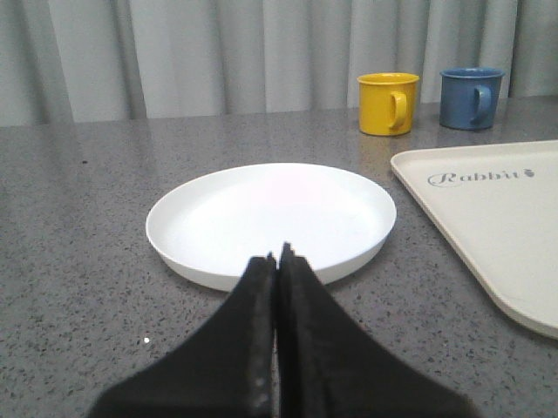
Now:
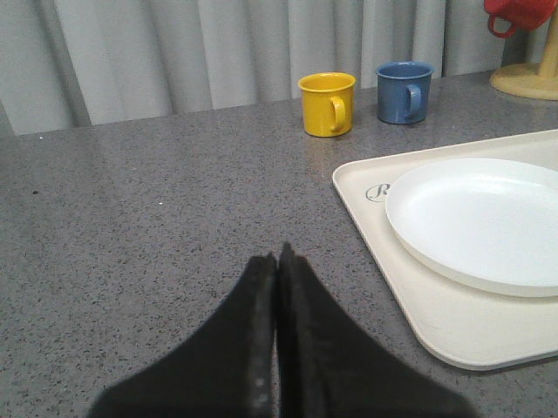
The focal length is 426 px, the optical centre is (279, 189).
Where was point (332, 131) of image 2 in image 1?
[390, 128]
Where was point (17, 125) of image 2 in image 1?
[77, 115]
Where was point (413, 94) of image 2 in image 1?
[482, 94]
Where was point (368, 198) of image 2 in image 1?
[431, 183]
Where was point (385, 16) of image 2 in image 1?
[451, 28]
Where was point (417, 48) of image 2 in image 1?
[484, 61]
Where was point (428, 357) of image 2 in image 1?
[510, 327]
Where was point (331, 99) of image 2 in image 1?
[392, 93]
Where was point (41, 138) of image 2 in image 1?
[96, 126]
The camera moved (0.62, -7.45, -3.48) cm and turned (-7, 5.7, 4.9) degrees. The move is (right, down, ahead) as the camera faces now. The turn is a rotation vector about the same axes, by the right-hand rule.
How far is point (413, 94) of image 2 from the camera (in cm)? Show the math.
Match in image 1: (482, 94)
Lens distortion: small
Corrected for the turn = (482, 94) rotated by (7, -5.7, -4.9) degrees = (428, 27)
Shift in y = 27 - 94 = -67 px
Pixels from centre = 27 - 189 = -162 px
Depth = (focal length * move down - pixels from centre * move ahead) / shift = (426 * (-7.45) - (-162) * (-3.48)) / (-67) = (-3173.7 - 563.76) / (-67) = -3737.46 / (-67) = 55.8 cm
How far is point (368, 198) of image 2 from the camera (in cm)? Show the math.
Match in image 1: (431, 183)
Lens distortion: small
Corrected for the turn = (431, 183) rotated by (7, -5.7, -4.9) degrees = (383, 121)
Shift in y = 121 - 198 = -77 px
Pixels from centre = 121 - 189 = -68 px
Depth = (focal length * move down - pixels from centre * move ahead) / shift = (426 * (-7.45) - (-68) * (-3.48)) / (-77) = (-3173.7 - 236.64) / (-77) = -3410.34 / (-77) = 44.3 cm
